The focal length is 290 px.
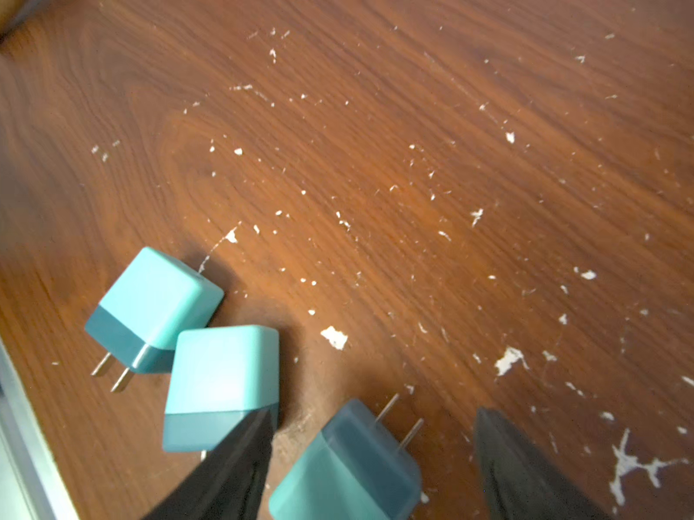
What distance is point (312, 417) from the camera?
140 mm

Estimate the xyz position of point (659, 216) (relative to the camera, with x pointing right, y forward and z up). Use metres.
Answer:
(0.158, 0.142, 0.021)

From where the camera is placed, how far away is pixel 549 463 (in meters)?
0.07

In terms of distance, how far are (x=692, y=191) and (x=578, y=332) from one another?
0.310ft

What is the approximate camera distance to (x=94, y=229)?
0.19 m

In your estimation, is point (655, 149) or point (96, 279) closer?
point (655, 149)

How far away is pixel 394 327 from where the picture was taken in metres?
0.14

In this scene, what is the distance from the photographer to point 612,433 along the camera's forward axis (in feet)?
0.39

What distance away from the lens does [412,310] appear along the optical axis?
0.15 meters

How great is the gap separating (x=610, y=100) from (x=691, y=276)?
0.326 feet

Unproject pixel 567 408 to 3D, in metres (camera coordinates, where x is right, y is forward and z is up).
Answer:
(0.096, 0.124, -0.061)

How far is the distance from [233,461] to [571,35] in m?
0.27

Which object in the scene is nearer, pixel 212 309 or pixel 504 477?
pixel 504 477

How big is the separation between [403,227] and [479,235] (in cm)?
4.0

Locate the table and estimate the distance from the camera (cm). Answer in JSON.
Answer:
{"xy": [427, 180], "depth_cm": 16.6}

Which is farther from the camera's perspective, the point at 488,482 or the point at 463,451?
the point at 463,451

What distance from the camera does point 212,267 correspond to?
0.17 metres

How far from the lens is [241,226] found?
6.88 inches
